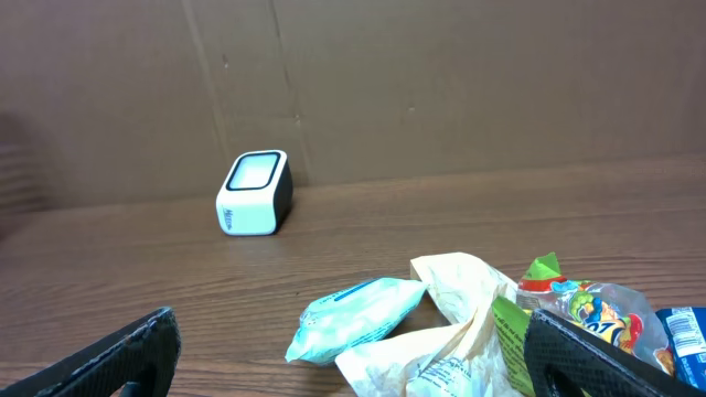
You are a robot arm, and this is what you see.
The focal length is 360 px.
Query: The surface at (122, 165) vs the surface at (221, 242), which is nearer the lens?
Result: the surface at (221, 242)
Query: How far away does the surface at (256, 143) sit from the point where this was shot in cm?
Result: about 64.3 cm
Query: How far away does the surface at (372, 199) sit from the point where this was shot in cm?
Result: about 57.7 cm
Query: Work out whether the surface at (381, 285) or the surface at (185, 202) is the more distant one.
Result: the surface at (185, 202)
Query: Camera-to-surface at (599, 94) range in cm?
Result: about 53.9 cm
